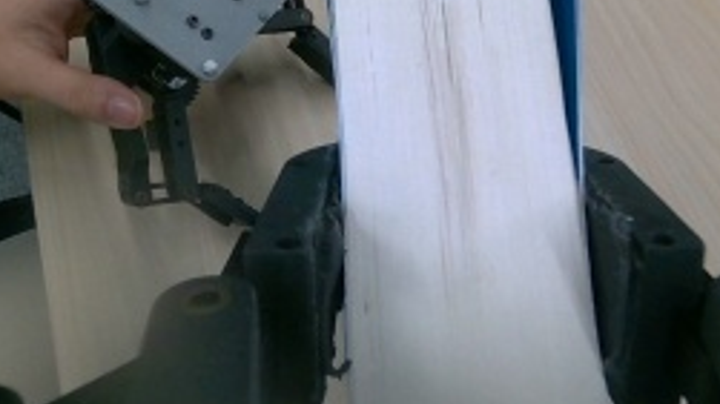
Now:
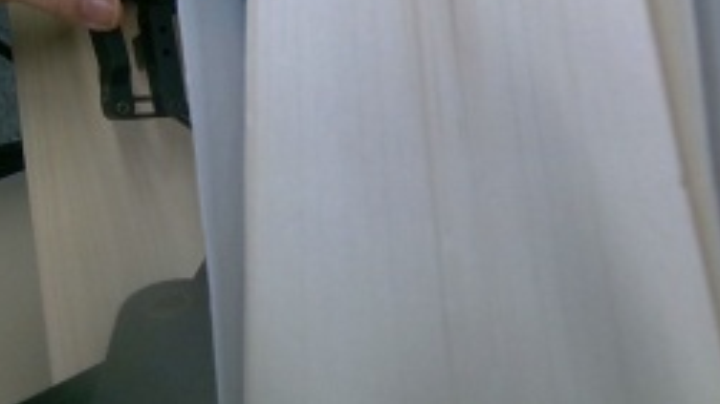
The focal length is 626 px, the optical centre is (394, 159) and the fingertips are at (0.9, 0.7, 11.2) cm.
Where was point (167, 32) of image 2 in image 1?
[182, 125]
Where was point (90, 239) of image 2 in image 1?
[104, 314]
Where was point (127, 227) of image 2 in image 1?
[139, 302]
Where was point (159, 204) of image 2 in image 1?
[169, 280]
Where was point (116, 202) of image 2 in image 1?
[128, 277]
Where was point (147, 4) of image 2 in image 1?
[163, 99]
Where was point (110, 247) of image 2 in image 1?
[123, 320]
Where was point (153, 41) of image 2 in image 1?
[168, 132]
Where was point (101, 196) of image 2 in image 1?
[114, 271]
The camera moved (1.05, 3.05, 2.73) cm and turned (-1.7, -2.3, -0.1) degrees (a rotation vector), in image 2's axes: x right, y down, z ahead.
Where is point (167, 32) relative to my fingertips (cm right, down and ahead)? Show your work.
Same point in image 1: (182, 125)
Lens distortion: small
With the camera's turn undone = (182, 125) rotated by (1.7, 2.3, 0.1) degrees = (209, 107)
Disparity in y = 107 − 32 = 75 px
Pixels from centre = 107 − 159 = -52 px
Depth = (focal length × move down − pixels from centre × move ahead) ÷ disparity = (626 × 3.05 − (-52) × 2.73) ÷ 75 = (1909.3 − (-141.96)) ÷ 75 = 2051.26 ÷ 75 = 27.4 cm
Right of the camera = (x − centre x) × depth ÷ focal length = (167 − 394) × 27.4 ÷ 626 = -9.9 cm
Down from the camera = (y − centre y) × depth ÷ focal length = (32 − 159) × 27.4 ÷ 626 = -5.6 cm
Offset = (right, down, depth) − fingertips = (-9.9, -5.6, 27.4) − (0.9, 0.7, 11.2) = (-10.8, -6.3, 16.2) cm
Between the fingers? no
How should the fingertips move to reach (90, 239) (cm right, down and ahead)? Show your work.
Same point in image 1: (104, 314)
Lens distortion: small
With the camera's turn undone = (104, 314) rotated by (1.7, 2.3, 0.1) degrees = (136, 291)
Disparity in y = 291 − 239 = 52 px
Pixels from centre = 291 − 159 = 132 px
Depth = (focal length × move down − pixels from centre × move ahead) ÷ disparity = (626 × 3.05 − 132 × 2.73) ÷ 52 = (1909.3 − 360.36) ÷ 52 = 1548.94 ÷ 52 = 29.8 cm
Right of the camera = (x − centre x) × depth ÷ focal length = (90 − 394) × 29.8 ÷ 626 = -14.5 cm
Down from the camera = (y − centre y) × depth ÷ focal length = (239 − 159) × 29.8 ÷ 626 = 3.8 cm
Offset = (right, down, depth) − fingertips = (-14.5, 3.8, 29.8) − (0.9, 0.7, 11.2) = (-15.4, 3.1, 18.6) cm
Between the fingers? no
